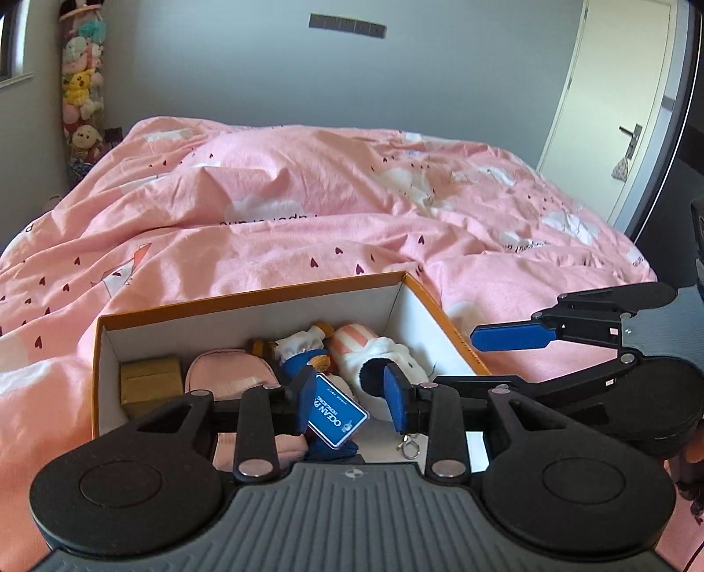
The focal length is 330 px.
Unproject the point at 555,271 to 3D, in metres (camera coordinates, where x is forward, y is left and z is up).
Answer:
(0.397, -0.284, 0.035)

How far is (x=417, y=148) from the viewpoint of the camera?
37.28 inches

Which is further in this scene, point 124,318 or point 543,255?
point 543,255

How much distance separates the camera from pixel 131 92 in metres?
1.194

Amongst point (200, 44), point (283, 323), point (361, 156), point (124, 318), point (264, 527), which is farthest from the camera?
point (200, 44)

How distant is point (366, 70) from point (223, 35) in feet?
2.519

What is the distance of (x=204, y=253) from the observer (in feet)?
1.270

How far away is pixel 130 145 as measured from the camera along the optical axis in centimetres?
59.8

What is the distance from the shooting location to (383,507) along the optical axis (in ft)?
0.166

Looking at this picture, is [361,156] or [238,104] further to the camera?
[238,104]

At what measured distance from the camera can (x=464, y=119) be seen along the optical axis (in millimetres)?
1690

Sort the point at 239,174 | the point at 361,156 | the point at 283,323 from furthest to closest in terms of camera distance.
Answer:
the point at 361,156, the point at 239,174, the point at 283,323

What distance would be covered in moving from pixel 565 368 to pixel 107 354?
0.401 meters

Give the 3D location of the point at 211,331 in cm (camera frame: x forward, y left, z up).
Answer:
(24.8, 11.3, -2.8)

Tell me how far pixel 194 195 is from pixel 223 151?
13.5cm

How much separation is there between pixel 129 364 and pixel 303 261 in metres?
0.220

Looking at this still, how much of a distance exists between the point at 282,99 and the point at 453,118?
3.234ft

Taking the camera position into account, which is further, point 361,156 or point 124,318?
point 361,156

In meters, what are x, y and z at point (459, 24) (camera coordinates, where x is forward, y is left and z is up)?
(1.281, -0.592, 1.495)

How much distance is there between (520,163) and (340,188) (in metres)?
0.935

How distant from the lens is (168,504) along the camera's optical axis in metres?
0.044

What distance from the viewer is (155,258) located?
0.337 m

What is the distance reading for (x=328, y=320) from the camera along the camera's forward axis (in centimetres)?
30.3
